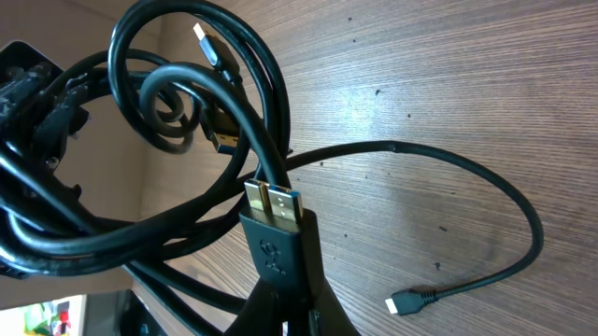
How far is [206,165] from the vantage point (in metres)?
0.566

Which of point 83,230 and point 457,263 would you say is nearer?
point 83,230

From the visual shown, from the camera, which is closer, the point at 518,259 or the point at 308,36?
the point at 518,259

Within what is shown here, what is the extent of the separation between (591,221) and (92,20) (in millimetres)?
886

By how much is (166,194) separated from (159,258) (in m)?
0.631

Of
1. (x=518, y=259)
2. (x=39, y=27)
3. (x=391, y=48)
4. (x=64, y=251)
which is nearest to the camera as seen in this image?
(x=64, y=251)

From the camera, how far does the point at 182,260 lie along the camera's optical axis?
61.2 centimetres

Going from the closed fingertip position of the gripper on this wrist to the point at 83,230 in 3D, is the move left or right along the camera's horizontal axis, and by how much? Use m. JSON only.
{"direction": "left", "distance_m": 0.070}

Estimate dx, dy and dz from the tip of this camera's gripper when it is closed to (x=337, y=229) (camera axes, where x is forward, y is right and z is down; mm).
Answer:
(256, 49, 37)

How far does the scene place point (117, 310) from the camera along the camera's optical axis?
2.087 metres

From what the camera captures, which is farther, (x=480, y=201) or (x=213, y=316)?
(x=213, y=316)

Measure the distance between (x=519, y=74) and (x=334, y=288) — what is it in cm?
27.4

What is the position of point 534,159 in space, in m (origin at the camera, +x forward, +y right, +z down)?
(0.228, 0.181, -0.006)

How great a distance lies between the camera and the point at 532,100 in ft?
0.757

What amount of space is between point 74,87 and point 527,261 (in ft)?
1.002

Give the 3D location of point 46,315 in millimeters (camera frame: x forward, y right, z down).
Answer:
(1852, -1540, 919)

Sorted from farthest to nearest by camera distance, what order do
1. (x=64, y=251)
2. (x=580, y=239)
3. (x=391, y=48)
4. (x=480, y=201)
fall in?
(x=391, y=48)
(x=480, y=201)
(x=580, y=239)
(x=64, y=251)

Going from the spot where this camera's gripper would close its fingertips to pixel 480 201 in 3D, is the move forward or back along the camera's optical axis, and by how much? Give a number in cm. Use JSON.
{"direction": "forward", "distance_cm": 15.6}

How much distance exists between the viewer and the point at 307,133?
39.2 cm

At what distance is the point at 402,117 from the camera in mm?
304

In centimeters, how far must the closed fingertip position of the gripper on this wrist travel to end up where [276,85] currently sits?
6.9

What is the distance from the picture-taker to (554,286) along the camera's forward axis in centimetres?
21.5

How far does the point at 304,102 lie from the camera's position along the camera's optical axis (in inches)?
15.80

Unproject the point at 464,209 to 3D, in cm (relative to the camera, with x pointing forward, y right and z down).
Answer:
(25.9, 14.5, 3.6)

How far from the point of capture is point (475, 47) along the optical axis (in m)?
0.261

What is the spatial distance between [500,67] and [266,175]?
0.824 feet

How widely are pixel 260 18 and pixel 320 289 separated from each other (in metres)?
0.492
